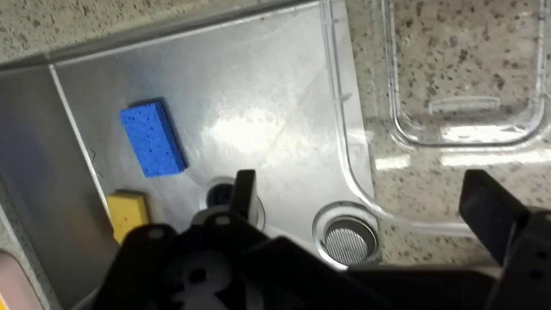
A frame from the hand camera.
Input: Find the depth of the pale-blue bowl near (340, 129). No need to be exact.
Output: no pale-blue bowl in this image
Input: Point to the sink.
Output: (268, 55)
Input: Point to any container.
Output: (469, 143)
